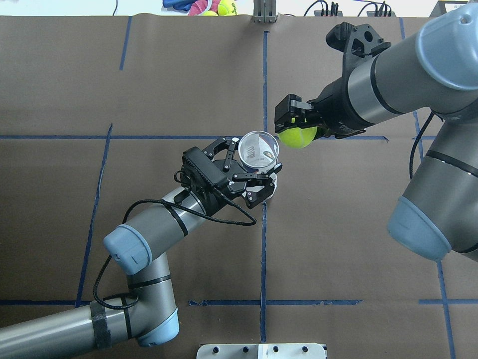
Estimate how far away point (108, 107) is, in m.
0.924
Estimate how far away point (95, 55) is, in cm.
98.2
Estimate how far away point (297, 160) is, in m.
0.879
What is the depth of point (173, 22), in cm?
102.4
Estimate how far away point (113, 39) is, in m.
1.005
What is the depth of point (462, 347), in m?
0.730
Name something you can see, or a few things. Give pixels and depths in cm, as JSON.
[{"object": "spare tennis ball on desk", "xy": [225, 7], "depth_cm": 111.4}, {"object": "aluminium frame post", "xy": [264, 11], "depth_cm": 99.2}, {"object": "pink cloth", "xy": [198, 7], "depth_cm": 116.3}, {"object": "blue cloth", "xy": [185, 5], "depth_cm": 117.1}]
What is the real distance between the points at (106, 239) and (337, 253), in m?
0.486
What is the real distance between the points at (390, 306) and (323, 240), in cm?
20.0
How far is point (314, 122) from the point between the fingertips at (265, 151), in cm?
19.8
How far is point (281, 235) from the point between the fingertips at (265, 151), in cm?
22.6
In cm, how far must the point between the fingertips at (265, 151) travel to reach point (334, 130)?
23.4
